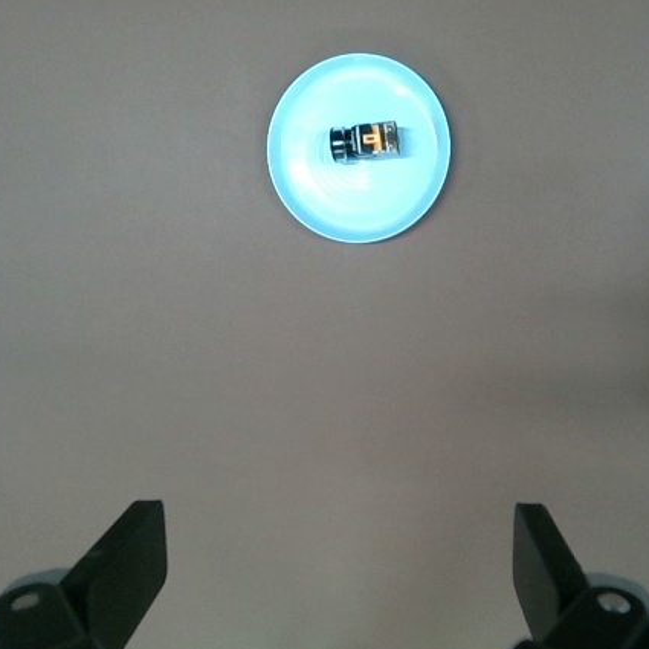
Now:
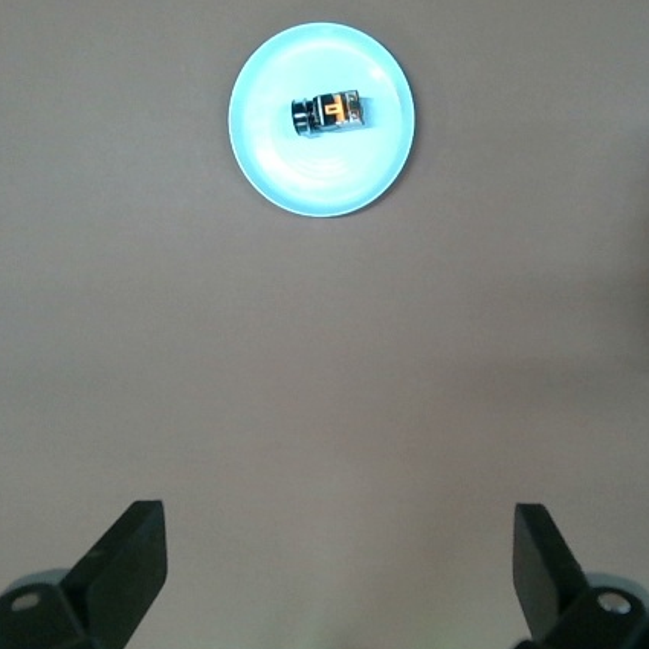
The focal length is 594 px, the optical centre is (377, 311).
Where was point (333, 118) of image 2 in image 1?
[370, 147]
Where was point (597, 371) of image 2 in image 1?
[619, 408]
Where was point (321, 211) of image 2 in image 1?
[353, 237]
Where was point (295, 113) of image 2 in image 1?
[333, 141]
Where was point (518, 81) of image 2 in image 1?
[554, 119]
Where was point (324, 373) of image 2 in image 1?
[348, 395]
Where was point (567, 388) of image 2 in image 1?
[588, 423]
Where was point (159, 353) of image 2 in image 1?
[187, 367]
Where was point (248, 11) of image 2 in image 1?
[292, 38]
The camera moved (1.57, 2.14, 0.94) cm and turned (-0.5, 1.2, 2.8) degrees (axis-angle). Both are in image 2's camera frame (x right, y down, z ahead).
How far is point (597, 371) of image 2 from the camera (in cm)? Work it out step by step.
In image 1: (619, 408)
Lens distortion: small
With the camera's turn undone = (619, 408) rotated by (0.5, -1.2, -2.8) degrees = (609, 390)
Disparity in y = 390 - 371 = 19 px
Pixels from centre = 390 - 311 = 79 px
Depth = (focal length * move down - pixels from centre * move ahead) / disparity = (594 * 2.14 - 79 * 0.94) / 19 = (1271.16 - 74.26) / 19 = 1196.9 / 19 = 63.0 cm
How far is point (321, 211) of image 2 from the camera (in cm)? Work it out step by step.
In image 1: (353, 237)
Lens distortion: small
With the camera's turn undone = (353, 237) rotated by (0.5, -1.2, -2.8) degrees = (337, 233)
Disparity in y = 233 - 211 = 22 px
Pixels from centre = 233 - 311 = -78 px
Depth = (focal length * move down - pixels from centre * move ahead) / disparity = (594 * 2.14 - (-78) * 0.94) / 22 = (1271.16 - (-73.32)) / 22 = 1344.48 / 22 = 61.1 cm
